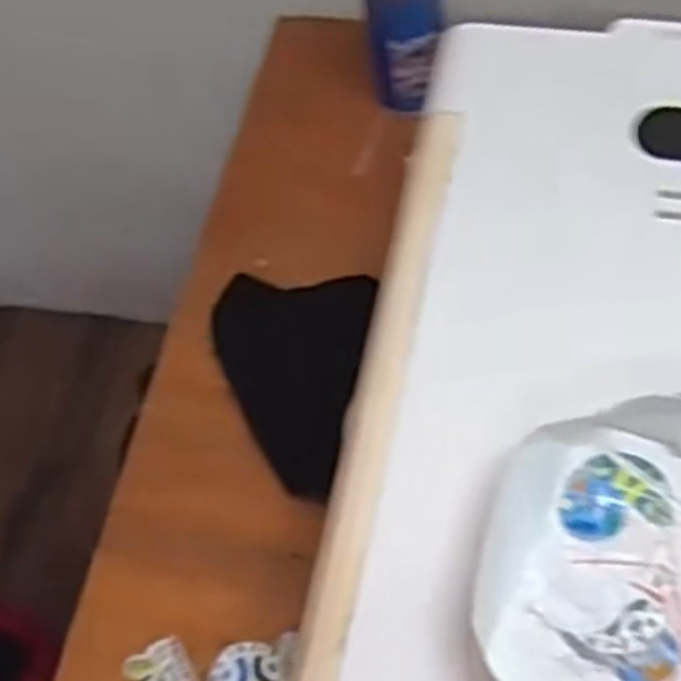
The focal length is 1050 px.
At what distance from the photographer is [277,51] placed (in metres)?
0.980

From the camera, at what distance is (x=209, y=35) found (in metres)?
2.391

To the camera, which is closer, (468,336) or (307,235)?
(468,336)

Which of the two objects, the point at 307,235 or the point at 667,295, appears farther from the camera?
the point at 307,235

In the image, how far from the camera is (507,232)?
0.653m

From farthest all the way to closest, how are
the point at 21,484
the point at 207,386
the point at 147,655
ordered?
the point at 21,484 → the point at 207,386 → the point at 147,655

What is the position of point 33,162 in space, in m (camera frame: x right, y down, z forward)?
(-0.580, -0.337, 2.050)

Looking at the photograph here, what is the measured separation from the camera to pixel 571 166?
667 mm

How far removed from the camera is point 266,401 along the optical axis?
2.671 feet

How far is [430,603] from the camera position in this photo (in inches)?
21.89

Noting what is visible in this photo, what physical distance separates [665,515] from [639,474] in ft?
0.090

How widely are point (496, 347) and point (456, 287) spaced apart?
5.1cm

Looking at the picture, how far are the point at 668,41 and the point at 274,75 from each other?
378 millimetres

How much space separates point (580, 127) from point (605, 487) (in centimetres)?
24.6

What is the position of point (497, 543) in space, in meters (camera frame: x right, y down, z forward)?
(0.084, 0.109, 0.553)

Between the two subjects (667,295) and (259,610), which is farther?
(259,610)

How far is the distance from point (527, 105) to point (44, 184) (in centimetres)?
151.7

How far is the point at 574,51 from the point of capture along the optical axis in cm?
70.4

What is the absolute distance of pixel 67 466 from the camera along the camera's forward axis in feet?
5.486

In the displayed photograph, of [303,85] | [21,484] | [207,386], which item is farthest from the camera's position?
[21,484]

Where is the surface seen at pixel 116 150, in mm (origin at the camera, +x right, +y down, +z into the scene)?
(-431, -366, 2083)

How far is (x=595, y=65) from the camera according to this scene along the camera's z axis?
69.9 centimetres

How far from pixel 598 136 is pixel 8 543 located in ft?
4.140
